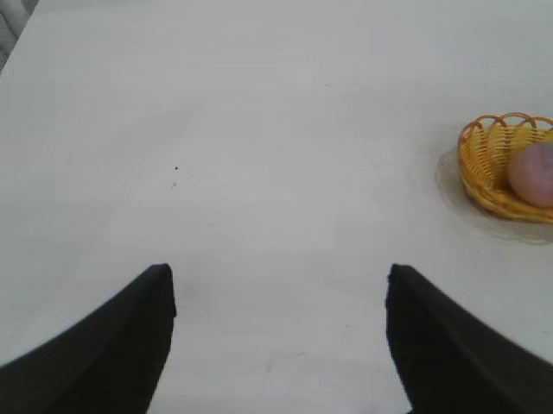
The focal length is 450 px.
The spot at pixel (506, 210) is 0.9 inches above the table.
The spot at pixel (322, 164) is 0.0 inches above the table.
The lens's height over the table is 13.0 inches.
